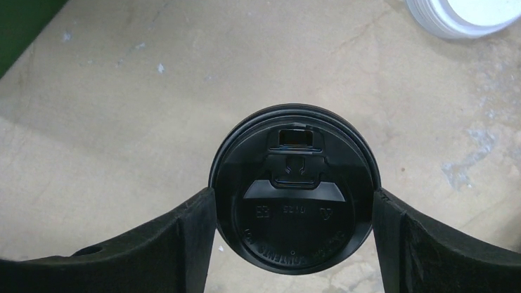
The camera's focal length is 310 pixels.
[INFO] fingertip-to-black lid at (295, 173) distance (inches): 0.5
